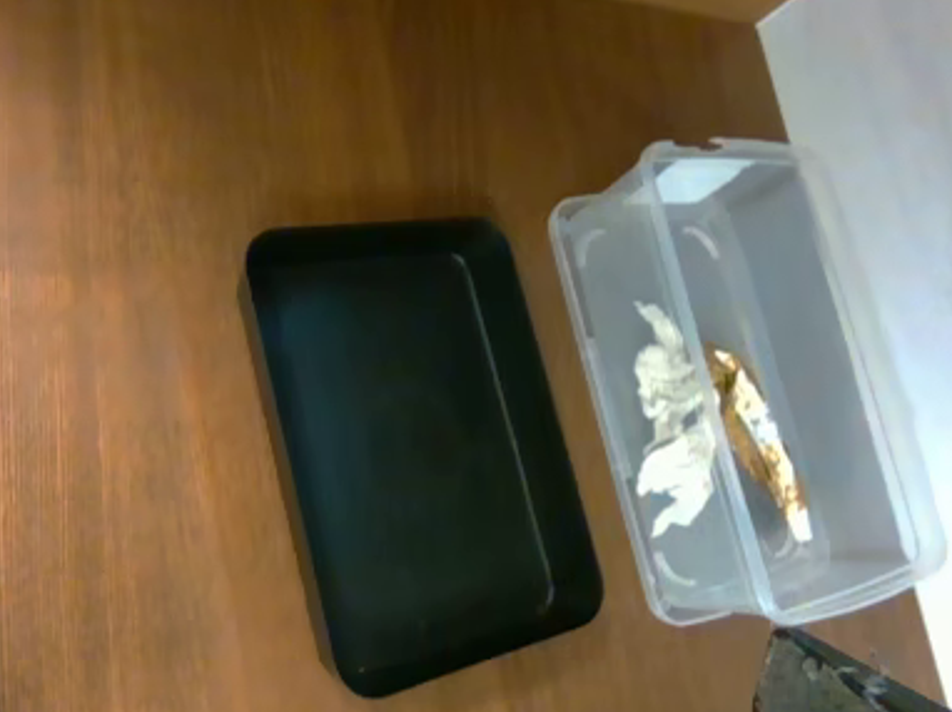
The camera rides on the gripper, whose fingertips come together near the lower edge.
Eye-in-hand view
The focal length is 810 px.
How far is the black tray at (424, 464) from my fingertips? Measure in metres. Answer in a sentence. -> Measured at the fingertips, my distance to the black tray at (424, 464) is 0.432 metres.
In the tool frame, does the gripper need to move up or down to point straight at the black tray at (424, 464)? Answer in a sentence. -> To aim directly at the black tray at (424, 464), the end effector must shift, in its own frame, down.
